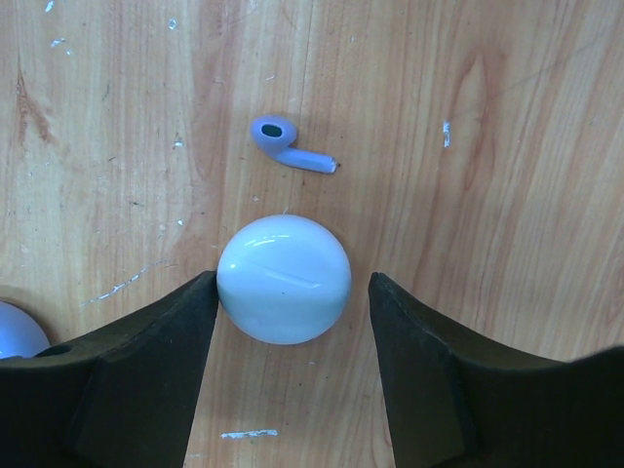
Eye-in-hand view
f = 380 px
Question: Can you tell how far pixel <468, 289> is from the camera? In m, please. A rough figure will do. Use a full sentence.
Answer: The range from the camera to pixel <468, 289> is 0.16 m.

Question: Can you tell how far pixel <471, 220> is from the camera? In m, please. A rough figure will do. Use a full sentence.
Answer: The range from the camera to pixel <471, 220> is 0.15 m.

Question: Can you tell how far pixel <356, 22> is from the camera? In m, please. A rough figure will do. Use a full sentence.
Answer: The range from the camera to pixel <356, 22> is 0.13 m.

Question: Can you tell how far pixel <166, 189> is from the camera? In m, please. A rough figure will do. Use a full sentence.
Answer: The range from the camera to pixel <166, 189> is 0.14 m.

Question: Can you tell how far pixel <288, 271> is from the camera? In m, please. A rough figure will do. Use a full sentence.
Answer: The range from the camera to pixel <288, 271> is 0.13 m.

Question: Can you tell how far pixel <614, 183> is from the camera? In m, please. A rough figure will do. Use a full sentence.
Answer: The range from the camera to pixel <614, 183> is 0.15 m.

